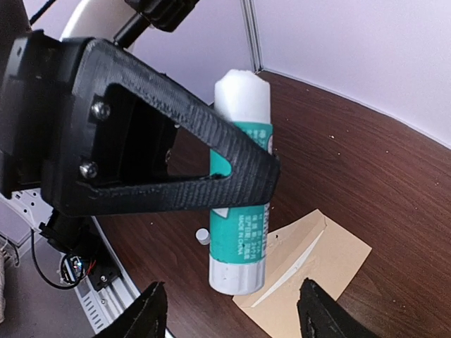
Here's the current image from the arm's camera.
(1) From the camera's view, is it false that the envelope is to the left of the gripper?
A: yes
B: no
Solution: A
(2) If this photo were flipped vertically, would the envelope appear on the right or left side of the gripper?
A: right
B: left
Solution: A
